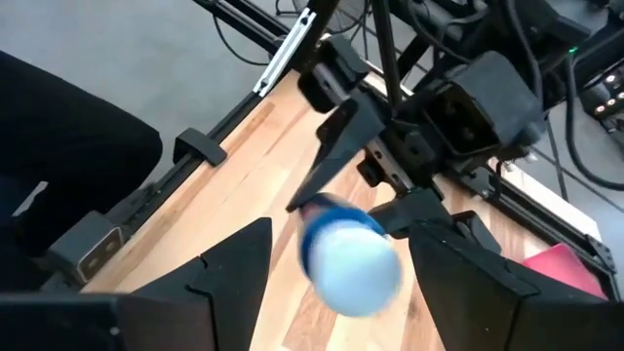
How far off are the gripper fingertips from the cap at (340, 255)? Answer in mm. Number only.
17
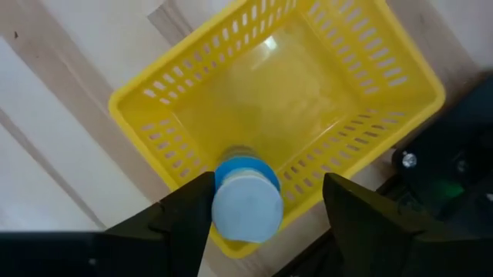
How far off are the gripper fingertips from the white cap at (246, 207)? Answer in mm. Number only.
21
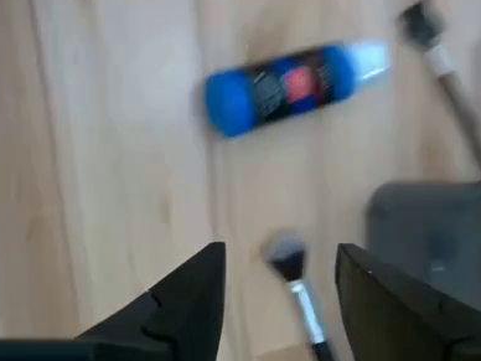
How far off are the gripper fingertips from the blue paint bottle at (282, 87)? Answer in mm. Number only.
114
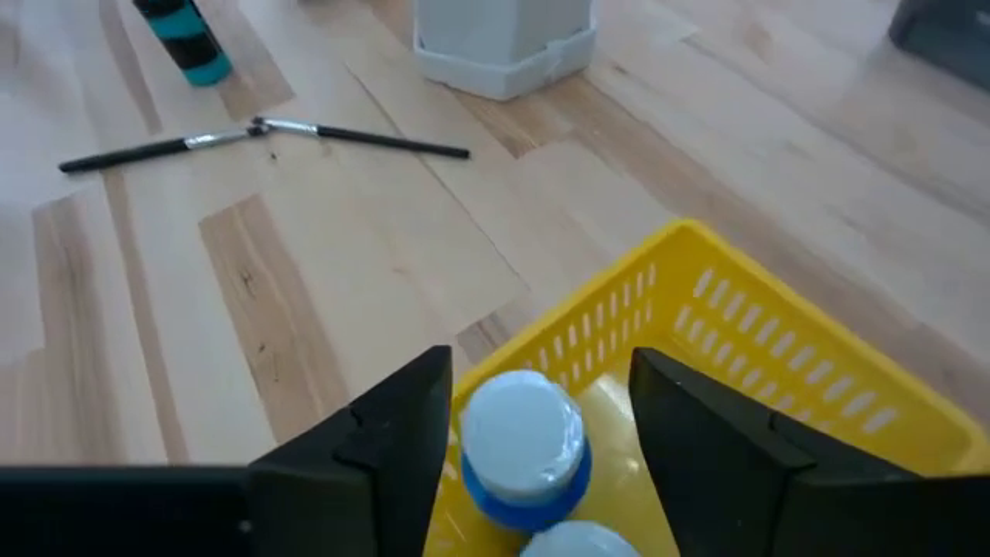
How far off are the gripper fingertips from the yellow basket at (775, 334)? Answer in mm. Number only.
113
